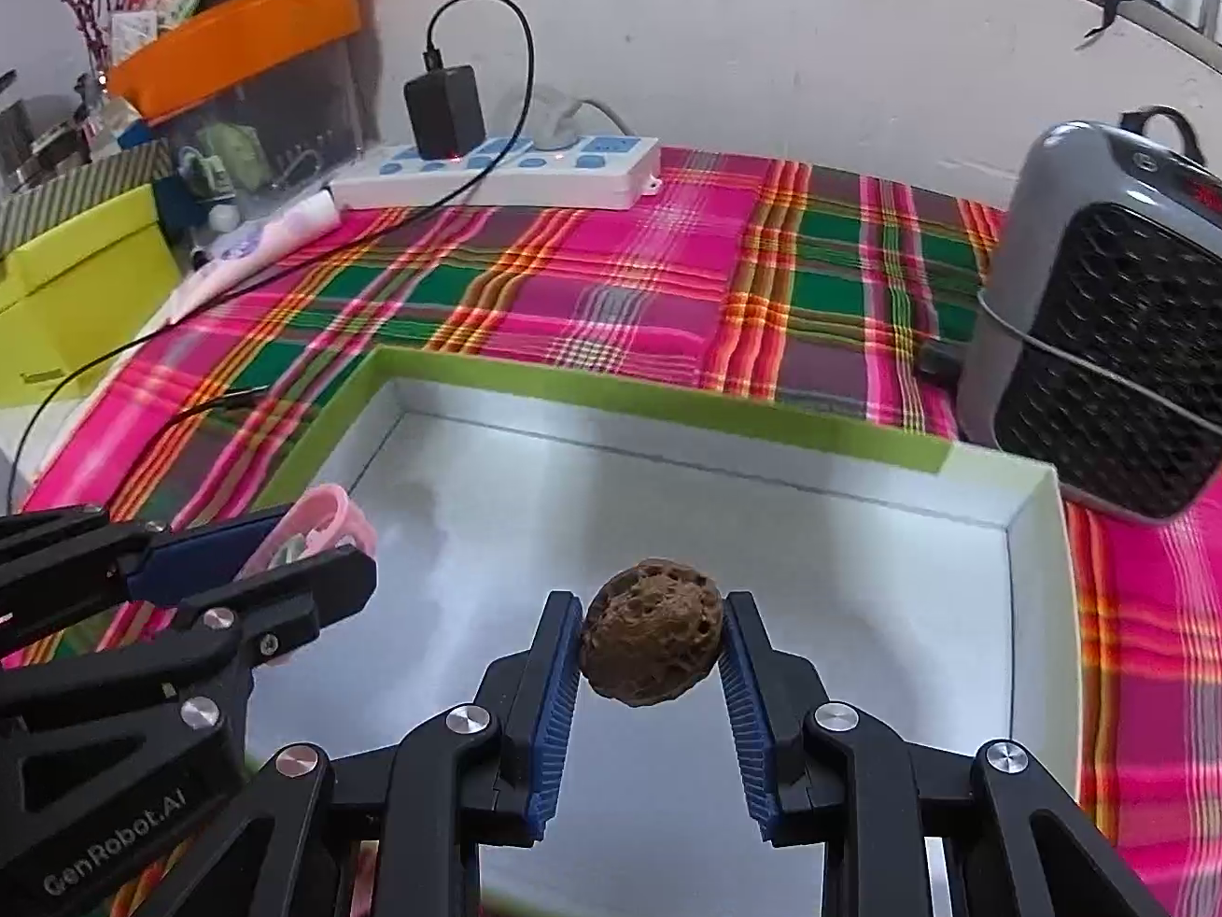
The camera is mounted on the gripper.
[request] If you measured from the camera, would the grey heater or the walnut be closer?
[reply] the walnut
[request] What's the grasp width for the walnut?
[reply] roughly 1 inch
